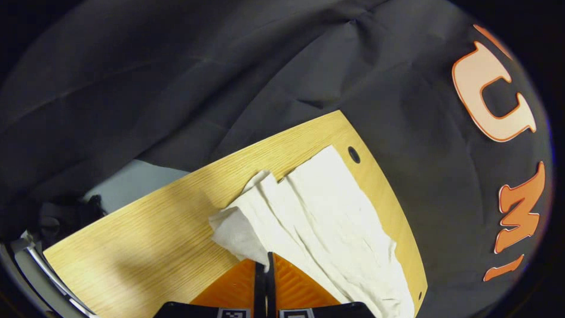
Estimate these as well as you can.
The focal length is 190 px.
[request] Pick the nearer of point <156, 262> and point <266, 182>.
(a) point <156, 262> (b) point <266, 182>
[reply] a
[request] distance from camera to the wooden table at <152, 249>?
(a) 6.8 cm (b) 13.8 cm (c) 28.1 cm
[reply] b
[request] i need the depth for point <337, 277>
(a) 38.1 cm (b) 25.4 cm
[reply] b
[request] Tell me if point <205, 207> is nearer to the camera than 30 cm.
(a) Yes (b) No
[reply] a
